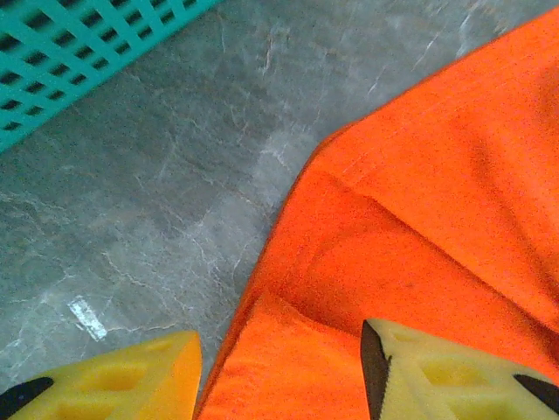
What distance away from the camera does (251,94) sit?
151mm

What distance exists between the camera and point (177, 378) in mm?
75

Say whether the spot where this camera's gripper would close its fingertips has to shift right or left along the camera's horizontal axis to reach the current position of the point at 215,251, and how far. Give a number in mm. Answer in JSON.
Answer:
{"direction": "left", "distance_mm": 27}

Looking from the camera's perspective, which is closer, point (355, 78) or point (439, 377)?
point (439, 377)

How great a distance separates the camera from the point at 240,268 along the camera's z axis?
0.15m

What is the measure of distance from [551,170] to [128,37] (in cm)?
17.6

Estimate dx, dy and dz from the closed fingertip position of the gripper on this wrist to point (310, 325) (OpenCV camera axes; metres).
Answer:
(0.012, 0.010, 0.039)

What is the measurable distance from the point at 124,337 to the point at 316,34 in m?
0.16

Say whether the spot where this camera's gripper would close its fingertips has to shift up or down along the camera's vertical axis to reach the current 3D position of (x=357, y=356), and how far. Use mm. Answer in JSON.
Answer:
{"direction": "down", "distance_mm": 22}

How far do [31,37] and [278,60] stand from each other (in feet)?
0.30

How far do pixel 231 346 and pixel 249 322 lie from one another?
14 millimetres

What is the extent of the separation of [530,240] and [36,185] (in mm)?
215

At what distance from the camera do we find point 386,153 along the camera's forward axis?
0.469 feet

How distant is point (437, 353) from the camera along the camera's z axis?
0.233 feet

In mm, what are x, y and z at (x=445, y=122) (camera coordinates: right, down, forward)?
(71, -37, 143)

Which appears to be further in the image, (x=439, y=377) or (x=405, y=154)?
(x=405, y=154)

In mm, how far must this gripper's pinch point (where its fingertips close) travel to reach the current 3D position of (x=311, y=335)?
43

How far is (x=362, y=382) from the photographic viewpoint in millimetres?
139

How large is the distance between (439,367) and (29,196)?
6.69 inches

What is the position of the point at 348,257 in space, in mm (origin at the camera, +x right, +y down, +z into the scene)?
(31, 20, 145)

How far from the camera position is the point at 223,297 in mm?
147

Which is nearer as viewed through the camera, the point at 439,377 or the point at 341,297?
the point at 439,377

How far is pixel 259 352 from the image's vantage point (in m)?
0.14

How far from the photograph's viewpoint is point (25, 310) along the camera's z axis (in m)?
0.15

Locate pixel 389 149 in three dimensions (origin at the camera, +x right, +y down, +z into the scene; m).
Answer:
(0.048, -0.026, 0.143)
